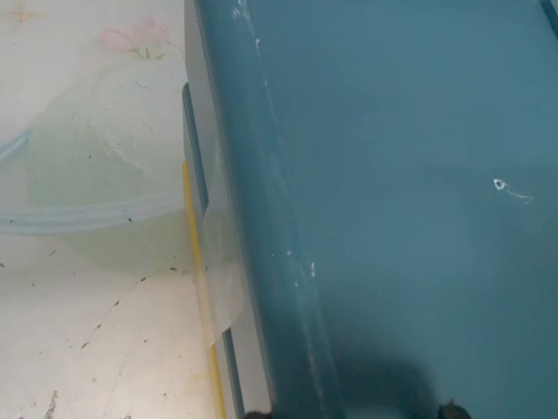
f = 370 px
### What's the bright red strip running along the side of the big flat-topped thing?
The strip is yellow, not red.

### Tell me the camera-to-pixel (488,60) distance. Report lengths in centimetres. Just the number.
14.3

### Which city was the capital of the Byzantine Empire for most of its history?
It was Constantinople, which is now Istanbul.

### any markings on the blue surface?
Yes, it has a few whitish scuffs and scratches.

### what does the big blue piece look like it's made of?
Probably painted or molded plastic

